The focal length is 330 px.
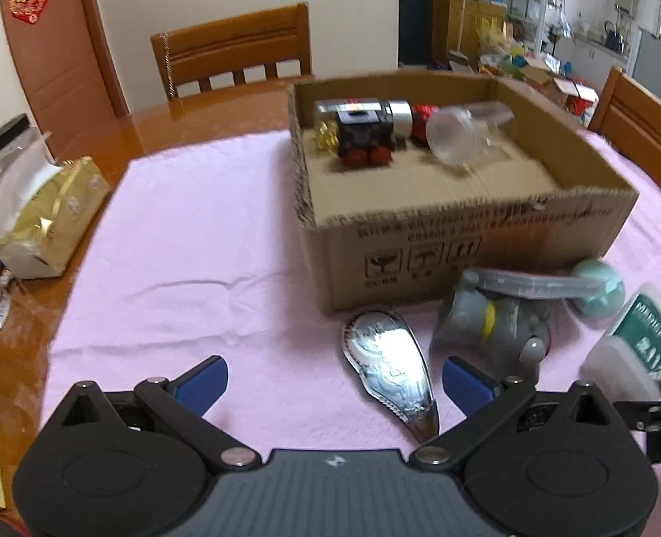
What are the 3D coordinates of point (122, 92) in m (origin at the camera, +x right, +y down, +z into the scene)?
(-1.349, -1.156, 1.606)

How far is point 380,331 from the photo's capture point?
18.2 cm

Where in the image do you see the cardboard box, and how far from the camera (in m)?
[463, 254], 0.178 m

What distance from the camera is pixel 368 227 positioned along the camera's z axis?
0.498 ft

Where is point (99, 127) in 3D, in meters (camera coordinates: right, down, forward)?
(-0.468, -0.291, 0.505)

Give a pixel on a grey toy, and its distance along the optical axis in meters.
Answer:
(490, 327), 0.159 meters

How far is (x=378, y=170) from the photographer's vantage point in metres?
0.274

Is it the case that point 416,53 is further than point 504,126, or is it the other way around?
point 416,53

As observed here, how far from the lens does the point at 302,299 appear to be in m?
0.213

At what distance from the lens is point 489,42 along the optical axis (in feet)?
8.714

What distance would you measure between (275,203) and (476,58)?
3928mm

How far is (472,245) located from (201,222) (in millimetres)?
215

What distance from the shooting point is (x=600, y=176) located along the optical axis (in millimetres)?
200

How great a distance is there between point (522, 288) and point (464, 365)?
0.056m

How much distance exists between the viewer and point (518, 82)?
1.770 ft

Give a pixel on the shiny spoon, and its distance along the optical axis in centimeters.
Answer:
(390, 369), 17.0 centimeters

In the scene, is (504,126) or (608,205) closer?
(608,205)

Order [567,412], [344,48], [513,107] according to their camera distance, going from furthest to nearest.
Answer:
[344,48]
[513,107]
[567,412]

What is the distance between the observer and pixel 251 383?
17.8cm

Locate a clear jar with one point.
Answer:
[463, 132]
